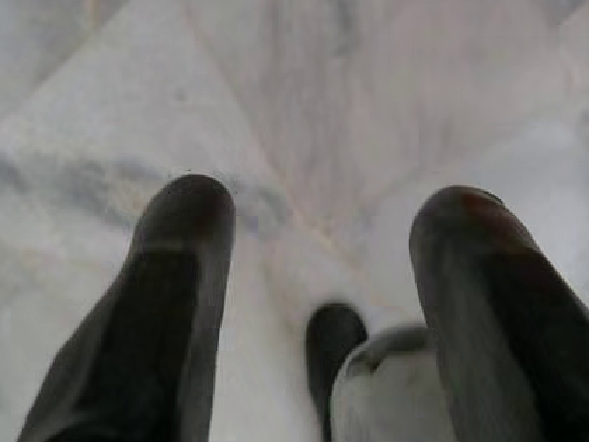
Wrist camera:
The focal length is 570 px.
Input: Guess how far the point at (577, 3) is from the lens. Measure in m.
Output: Estimated at 0.68 meters.
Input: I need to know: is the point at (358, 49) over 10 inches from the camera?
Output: yes
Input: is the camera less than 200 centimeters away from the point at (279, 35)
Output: yes
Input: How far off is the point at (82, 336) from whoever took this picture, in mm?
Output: Close to 69 millimeters.
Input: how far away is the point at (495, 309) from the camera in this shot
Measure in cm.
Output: 7 centimeters.
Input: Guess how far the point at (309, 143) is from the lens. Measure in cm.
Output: Maybe 66 centimeters.
